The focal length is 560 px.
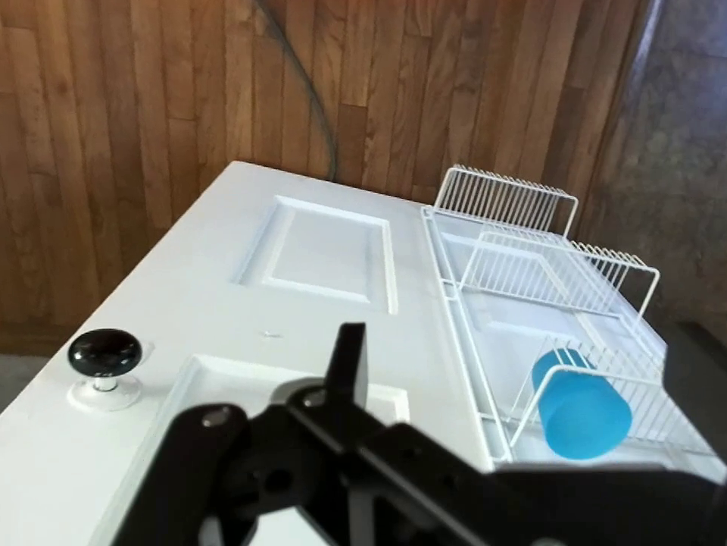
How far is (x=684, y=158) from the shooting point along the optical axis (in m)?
1.180

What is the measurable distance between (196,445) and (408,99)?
44.53 inches

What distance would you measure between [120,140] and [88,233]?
236 mm

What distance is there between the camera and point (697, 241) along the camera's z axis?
49.70 inches

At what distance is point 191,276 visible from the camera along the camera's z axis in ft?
2.350

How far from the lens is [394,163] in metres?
1.219

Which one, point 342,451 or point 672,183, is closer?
point 342,451

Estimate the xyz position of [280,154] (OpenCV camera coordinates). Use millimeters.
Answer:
(-176, -255, 1220)

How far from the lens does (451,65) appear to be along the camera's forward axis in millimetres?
1123

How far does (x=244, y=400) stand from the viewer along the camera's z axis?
532mm

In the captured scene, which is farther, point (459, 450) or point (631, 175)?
point (631, 175)

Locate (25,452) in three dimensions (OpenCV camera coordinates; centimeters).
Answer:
(-24.5, 13.1, 42.9)

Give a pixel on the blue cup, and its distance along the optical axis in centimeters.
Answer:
(583, 415), 45.7 centimeters

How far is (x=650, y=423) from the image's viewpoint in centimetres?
61.5

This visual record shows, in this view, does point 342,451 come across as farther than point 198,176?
No

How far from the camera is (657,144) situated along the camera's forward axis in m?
1.170

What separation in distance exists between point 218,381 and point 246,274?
9.29 inches

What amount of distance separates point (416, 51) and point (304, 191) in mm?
362
